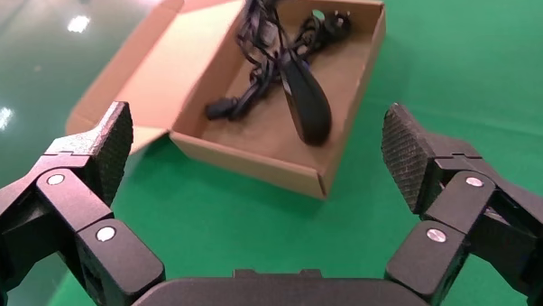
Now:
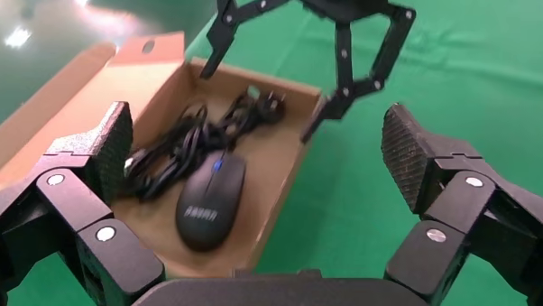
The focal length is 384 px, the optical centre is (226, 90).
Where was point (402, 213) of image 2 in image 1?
[481, 102]
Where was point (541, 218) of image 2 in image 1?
on the gripper
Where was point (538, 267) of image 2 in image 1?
on the gripper
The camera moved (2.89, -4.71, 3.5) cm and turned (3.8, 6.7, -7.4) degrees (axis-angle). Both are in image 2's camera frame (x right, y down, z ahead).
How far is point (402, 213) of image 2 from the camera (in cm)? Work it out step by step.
Same point in image 1: (481, 102)
Lens distortion: small
Corrected for the turn = (481, 102) rotated by (-3.8, -6.7, 7.4) degrees = (417, 154)
Shift in y = 154 - 213 = -59 px
Pixels from centre = 154 - 90 = 64 px
Depth = (focal length · move down - pixels from centre · move ahead) / shift = (384 · (-4.71) - 64 · 3.5) / (-59) = (-1808.64 - 224) / (-59) = -2032.64 / (-59) = 34.5 cm
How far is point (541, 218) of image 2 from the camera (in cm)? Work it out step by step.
Same point in image 1: it moves with the camera, so can't triangulate
Depth by eye ≈ 9.3 cm
